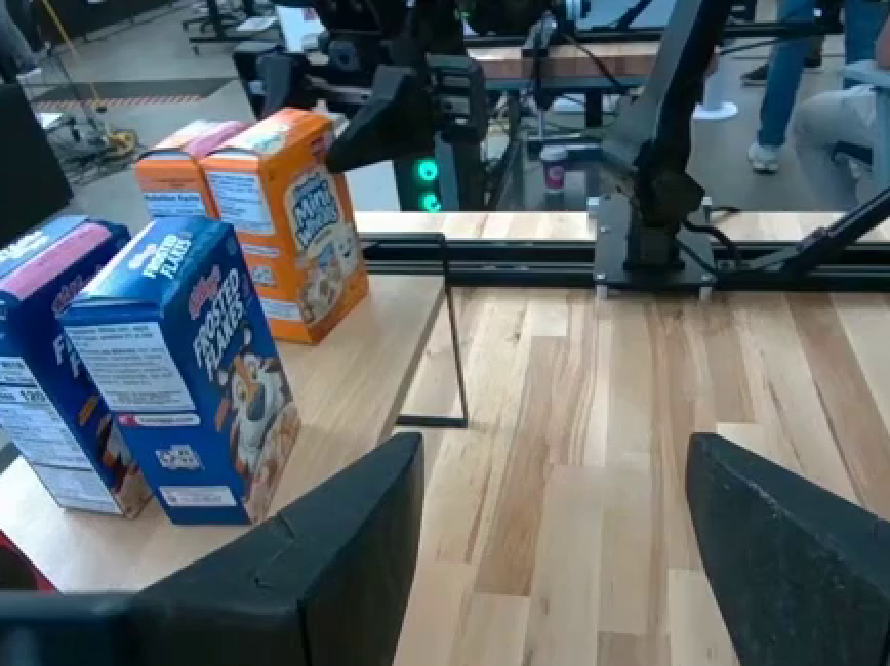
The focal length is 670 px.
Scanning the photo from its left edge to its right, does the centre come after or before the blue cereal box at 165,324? after
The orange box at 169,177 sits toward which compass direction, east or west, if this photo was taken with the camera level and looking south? east
